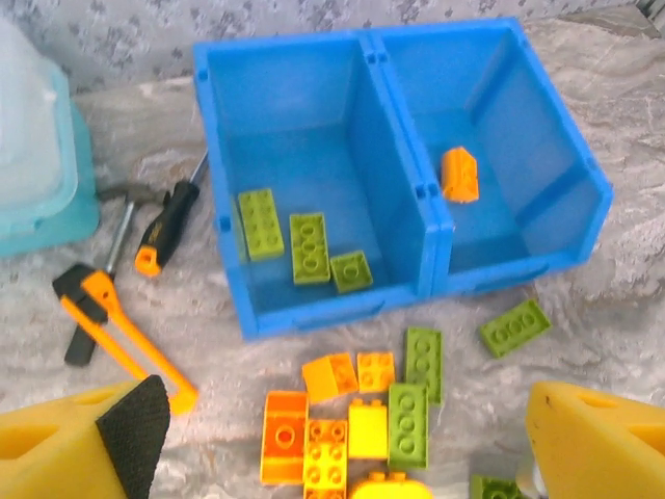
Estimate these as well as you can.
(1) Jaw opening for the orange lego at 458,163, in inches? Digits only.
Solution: 1.5
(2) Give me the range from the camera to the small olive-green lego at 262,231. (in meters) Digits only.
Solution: 0.374
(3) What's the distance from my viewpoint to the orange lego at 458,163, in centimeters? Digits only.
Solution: 41.2
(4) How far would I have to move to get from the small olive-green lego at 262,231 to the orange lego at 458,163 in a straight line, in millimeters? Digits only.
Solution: 208
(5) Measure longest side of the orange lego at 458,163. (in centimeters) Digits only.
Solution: 5.5
